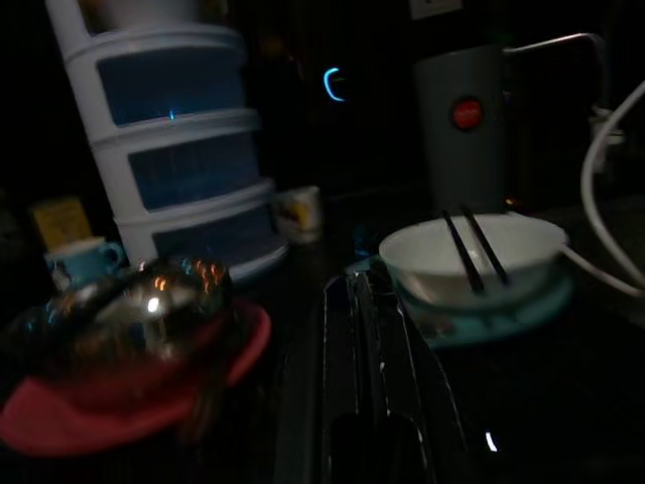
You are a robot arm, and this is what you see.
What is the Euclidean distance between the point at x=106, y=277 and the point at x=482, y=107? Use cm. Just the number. 50.6
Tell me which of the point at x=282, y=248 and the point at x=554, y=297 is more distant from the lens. point at x=282, y=248
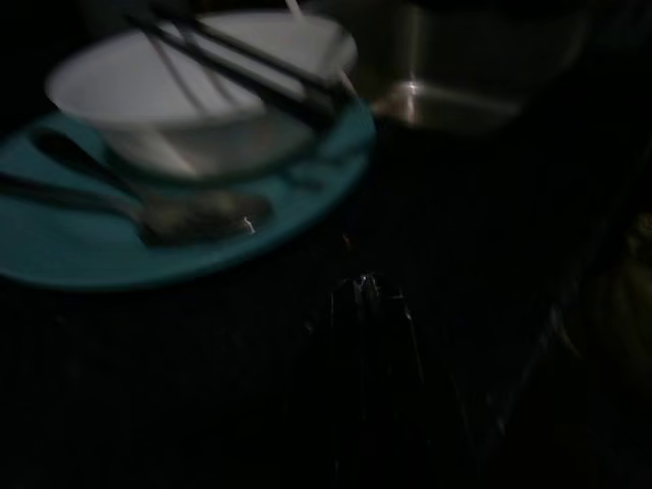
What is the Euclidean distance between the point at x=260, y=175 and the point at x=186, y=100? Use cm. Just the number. 9.1
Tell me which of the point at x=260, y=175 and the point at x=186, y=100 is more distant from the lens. point at x=186, y=100
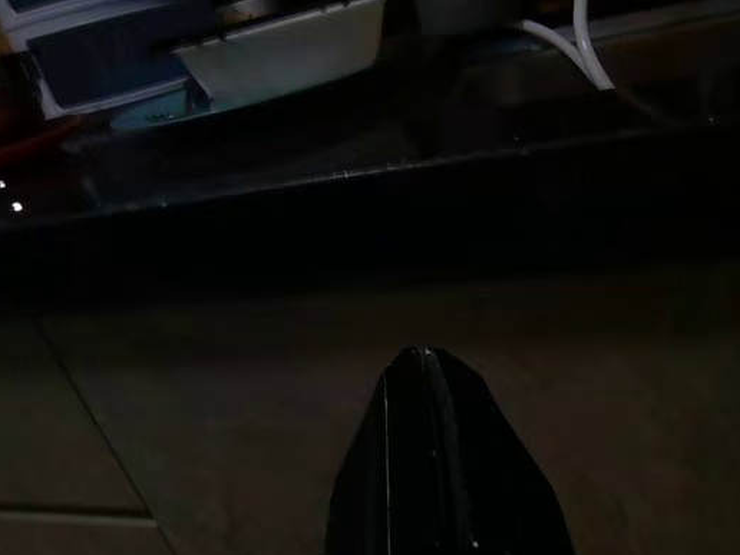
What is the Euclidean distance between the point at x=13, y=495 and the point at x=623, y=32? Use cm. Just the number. 67.8
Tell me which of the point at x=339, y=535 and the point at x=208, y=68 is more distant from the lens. point at x=208, y=68
